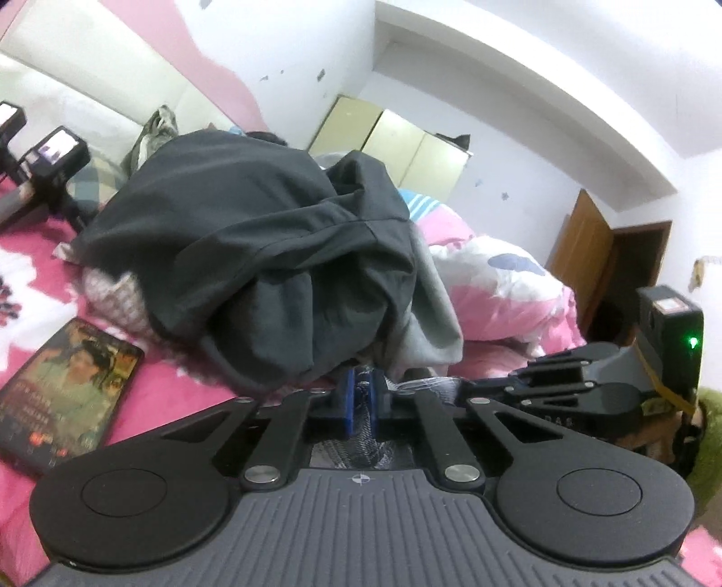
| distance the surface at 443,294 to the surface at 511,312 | 0.3 m |
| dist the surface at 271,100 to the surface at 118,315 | 1.5 m |
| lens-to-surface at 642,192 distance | 2.2 m |
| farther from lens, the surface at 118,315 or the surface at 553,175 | The surface at 553,175 |
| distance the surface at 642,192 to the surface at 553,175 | 0.9 m |
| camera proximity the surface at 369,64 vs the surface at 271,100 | The surface at 271,100 |
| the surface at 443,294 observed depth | 0.4 m |
